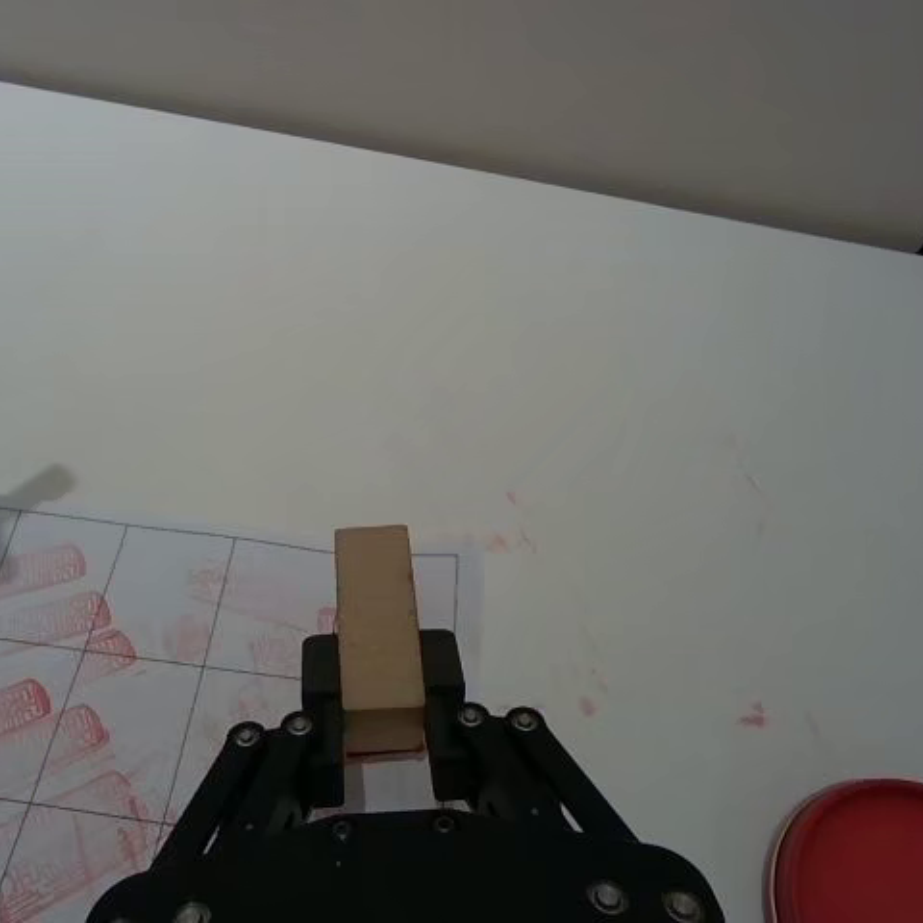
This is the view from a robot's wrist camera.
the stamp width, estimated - 2 centimetres.
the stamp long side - 5 centimetres.
